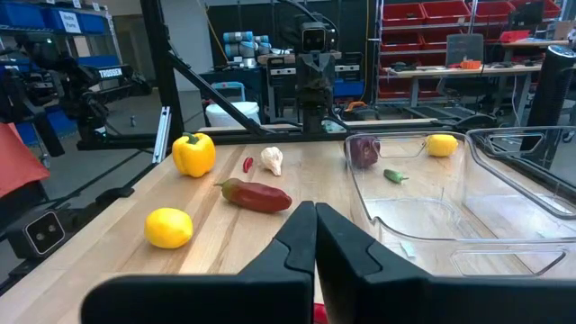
Range to the small red chilli at (248,161), in m? A rough figure will do. Use a full sentence. -> The small red chilli at (248,161) appears at a camera distance of 0.63 m.
Order the lemon at (168,221) and the red pepper at (261,198) by distance to the camera: which is closest? Use a full sentence. -> In this photo, of the lemon at (168,221) and the red pepper at (261,198), the one closer to the camera is the lemon.
The red pepper at (261,198) width, in m? A rough figure will do. Use a full sentence. -> The red pepper at (261,198) measures 0.04 m across.
